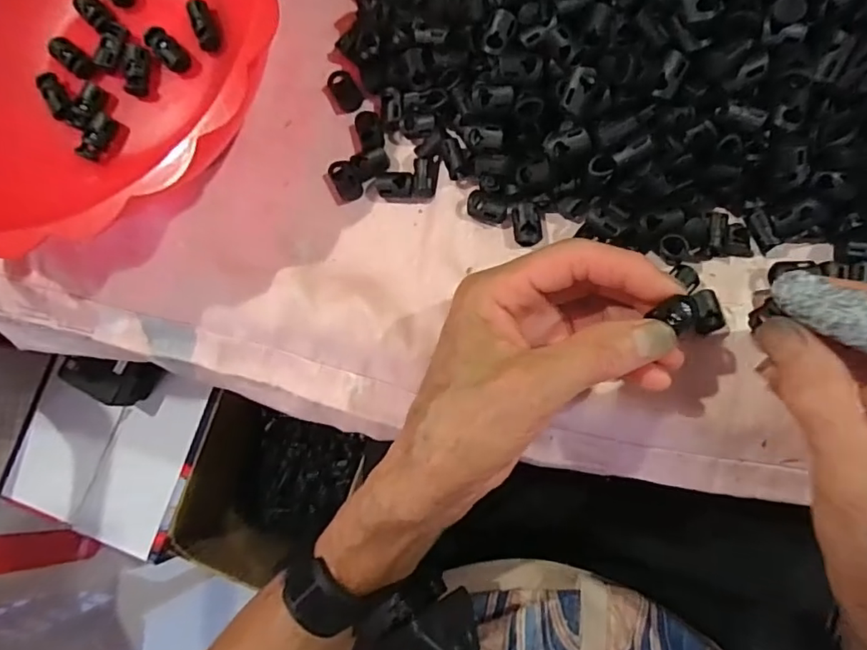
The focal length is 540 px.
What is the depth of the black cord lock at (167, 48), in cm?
30.5
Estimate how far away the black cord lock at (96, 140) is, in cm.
30.3
